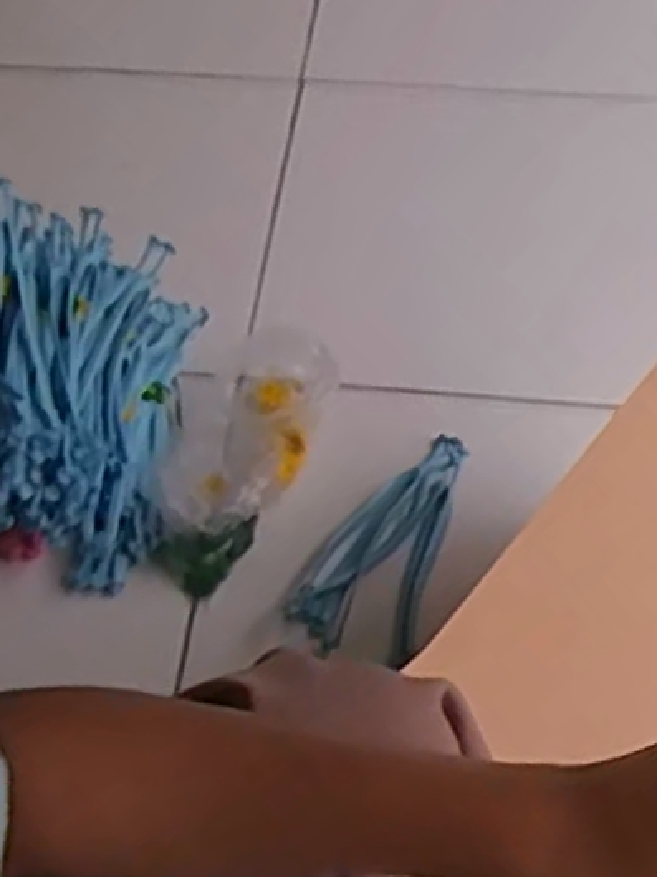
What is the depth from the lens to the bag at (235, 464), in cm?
91.0
